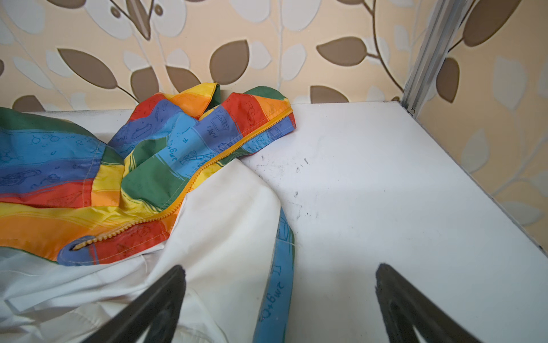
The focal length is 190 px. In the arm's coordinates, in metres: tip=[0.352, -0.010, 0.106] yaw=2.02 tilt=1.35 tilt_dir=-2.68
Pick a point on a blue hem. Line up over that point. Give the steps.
Blue hem: pixel (278, 291)
Spot straight below the gripper: (280, 325)
Offset right in the picture ≈ -0.002 m
Offset up in the picture ≈ 0.022 m
Picture right, in the arm's axes = (cos(yaw), sin(yaw)) = (cos(2.02), sin(2.02)) = (-0.434, 0.901)
Picture up, in the arm's axes = (-sin(yaw), cos(yaw)) = (-0.901, -0.434)
Move = offset right × picture right + offset up × picture up = -0.002 × (-0.434, 0.901) + 0.022 × (-0.901, -0.434) = (-0.019, -0.011) m
Goal = tip + move = (0.352, -0.010) + (-0.019, -0.011) = (0.333, -0.021) m
Length of the move = √((-0.019)² + (-0.011)²) = 0.022 m
Lined up before the move (within 0.02 m)? 0.022 ≥ 0.02, so no
